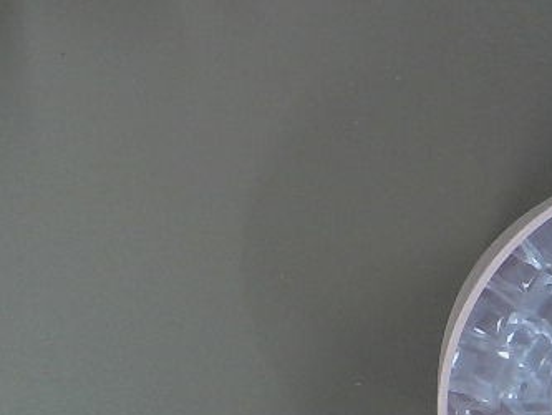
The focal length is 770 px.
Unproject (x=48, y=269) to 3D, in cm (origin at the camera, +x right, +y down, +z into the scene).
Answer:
(-12.2, 3.4, 41.0)

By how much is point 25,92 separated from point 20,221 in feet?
0.228

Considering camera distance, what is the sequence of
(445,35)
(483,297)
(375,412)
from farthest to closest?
1. (375,412)
2. (445,35)
3. (483,297)

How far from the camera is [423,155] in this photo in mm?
400

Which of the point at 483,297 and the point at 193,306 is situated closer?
the point at 483,297

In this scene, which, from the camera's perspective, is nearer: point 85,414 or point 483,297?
point 483,297

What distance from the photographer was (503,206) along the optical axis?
0.403 metres

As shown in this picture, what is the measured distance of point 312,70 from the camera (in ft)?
1.294

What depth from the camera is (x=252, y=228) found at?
406 mm

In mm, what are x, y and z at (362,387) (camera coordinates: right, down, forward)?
(45, 95, 417)

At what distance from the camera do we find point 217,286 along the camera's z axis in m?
0.410

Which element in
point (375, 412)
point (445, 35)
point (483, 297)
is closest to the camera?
point (483, 297)

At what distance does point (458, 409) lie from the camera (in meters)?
0.354

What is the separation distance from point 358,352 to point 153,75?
181 mm

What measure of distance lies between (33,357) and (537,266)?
262mm

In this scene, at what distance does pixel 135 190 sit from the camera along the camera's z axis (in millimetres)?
404

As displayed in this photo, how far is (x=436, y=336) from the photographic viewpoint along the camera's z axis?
16.25 inches

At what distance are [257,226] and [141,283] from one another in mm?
69

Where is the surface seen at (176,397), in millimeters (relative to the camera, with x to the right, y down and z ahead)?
(-54, 102, 419)

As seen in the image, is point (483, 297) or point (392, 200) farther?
point (392, 200)

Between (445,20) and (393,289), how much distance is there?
0.460 ft

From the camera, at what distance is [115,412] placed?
1.380 feet

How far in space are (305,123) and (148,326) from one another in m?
0.137
